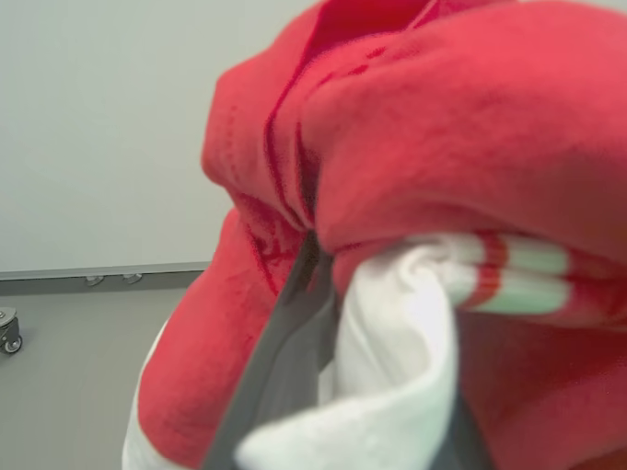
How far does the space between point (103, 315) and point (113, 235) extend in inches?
7.24

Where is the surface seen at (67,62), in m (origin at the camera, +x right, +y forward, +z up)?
(-0.389, 0.720, 0.275)

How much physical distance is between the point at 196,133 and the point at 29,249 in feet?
1.535

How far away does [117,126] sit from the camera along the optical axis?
77.1cm

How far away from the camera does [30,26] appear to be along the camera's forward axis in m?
0.694

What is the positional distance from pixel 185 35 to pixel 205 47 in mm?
33

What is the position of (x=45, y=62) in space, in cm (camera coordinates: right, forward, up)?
(-42.6, 72.2, 27.6)

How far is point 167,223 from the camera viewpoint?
87.4 centimetres

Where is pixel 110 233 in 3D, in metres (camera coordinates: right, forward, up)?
(-0.399, 0.898, 0.005)

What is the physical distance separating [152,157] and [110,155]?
0.246 ft

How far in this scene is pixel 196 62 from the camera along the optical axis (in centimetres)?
70.2

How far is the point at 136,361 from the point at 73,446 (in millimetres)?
170

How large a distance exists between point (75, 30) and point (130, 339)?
0.551 metres

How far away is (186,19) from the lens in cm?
66.9

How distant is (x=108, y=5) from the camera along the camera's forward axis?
667mm

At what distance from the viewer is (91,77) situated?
2.393 feet

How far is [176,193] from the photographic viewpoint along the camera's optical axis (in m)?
0.835

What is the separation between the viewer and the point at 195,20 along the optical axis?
669 mm
